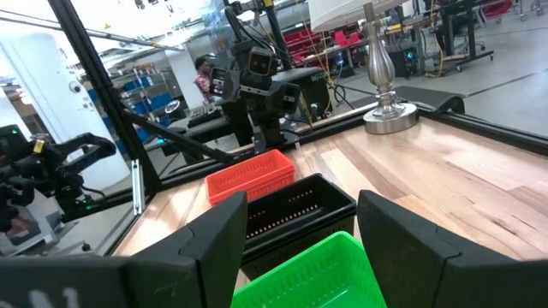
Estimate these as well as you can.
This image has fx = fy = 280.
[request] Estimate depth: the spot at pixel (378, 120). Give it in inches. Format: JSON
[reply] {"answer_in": 26.0}
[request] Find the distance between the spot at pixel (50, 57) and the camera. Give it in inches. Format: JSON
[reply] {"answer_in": 104.7}
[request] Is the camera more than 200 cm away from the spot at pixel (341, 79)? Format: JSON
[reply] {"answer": true}
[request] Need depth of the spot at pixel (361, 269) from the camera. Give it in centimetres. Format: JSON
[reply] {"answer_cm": 26.8}
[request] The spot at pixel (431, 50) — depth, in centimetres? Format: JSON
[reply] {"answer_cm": 299.0}
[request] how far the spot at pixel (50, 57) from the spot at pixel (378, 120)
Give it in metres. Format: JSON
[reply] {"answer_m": 3.247}
